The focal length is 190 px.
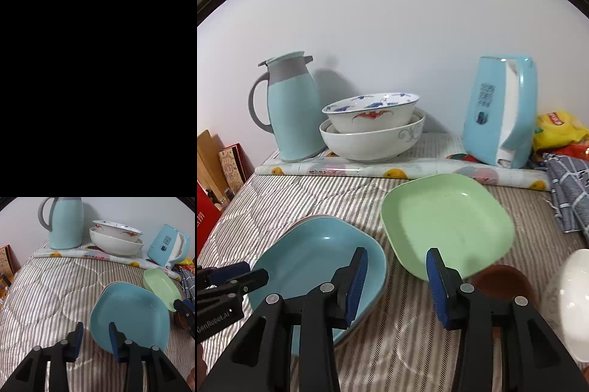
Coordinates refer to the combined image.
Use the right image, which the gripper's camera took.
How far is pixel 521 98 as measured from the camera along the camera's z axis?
0.568ft

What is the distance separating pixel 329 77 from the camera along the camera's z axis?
1.216 ft

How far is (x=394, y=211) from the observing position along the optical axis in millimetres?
235

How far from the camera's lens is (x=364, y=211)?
0.26m

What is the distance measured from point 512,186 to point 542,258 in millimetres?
133

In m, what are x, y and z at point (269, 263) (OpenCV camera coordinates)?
(-0.149, 0.079, 0.177)

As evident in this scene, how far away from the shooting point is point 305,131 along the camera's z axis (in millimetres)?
344

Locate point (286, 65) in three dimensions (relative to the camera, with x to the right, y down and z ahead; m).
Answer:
(-0.209, -0.259, 0.251)

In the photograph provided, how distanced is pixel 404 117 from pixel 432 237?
19.6 centimetres

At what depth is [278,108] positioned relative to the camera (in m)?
0.29

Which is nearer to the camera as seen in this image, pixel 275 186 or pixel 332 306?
pixel 332 306

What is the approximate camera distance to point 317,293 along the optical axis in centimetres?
7.0

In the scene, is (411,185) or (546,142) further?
(546,142)

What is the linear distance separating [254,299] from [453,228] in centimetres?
25.7

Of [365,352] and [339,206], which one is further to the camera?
[339,206]

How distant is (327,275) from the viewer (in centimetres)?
18.2

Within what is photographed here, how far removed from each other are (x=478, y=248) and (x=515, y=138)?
0.17 metres
